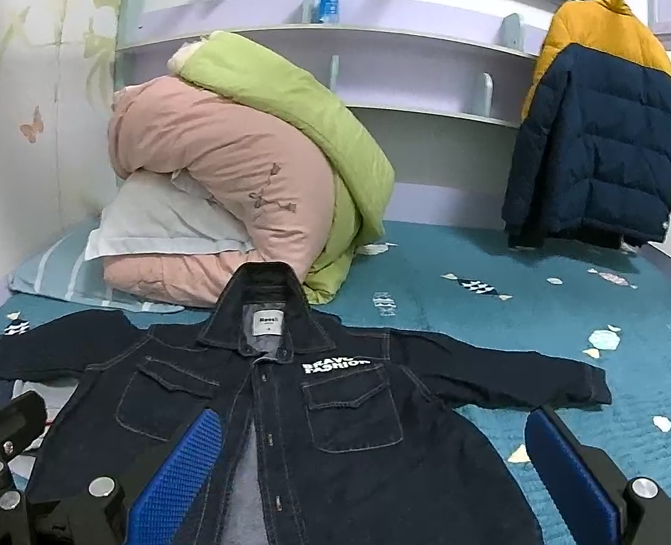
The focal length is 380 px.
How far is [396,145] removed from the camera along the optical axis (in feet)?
3.855

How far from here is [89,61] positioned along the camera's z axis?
85.0 centimetres

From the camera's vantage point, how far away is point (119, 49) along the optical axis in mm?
955

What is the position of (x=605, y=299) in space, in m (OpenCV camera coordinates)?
(0.701, 0.058, 0.813)

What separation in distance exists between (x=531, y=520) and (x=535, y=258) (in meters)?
0.906

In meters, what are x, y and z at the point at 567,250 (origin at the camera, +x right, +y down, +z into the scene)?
(0.785, -0.089, 1.125)

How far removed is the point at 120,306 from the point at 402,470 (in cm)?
63.3

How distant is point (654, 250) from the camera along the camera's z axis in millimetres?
1045

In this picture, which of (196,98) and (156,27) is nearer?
(196,98)

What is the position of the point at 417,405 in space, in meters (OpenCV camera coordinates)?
(0.106, 0.175, 0.470)

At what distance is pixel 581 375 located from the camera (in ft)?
1.659

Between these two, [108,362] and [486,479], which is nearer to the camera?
[486,479]

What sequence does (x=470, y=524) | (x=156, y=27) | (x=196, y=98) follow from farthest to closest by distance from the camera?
(x=156, y=27)
(x=196, y=98)
(x=470, y=524)

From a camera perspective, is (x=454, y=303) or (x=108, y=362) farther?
(x=454, y=303)

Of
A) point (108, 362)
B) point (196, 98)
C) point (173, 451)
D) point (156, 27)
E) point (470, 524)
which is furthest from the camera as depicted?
point (156, 27)

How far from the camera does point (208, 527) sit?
0.306 m

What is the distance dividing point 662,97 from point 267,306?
3.939 ft

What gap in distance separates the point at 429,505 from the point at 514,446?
15.9 cm

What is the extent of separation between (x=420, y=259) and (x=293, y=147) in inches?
18.95

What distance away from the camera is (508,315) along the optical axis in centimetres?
74.3

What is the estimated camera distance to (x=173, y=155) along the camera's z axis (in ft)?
2.191

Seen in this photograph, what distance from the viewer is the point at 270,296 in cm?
66.7

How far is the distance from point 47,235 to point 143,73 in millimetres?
629
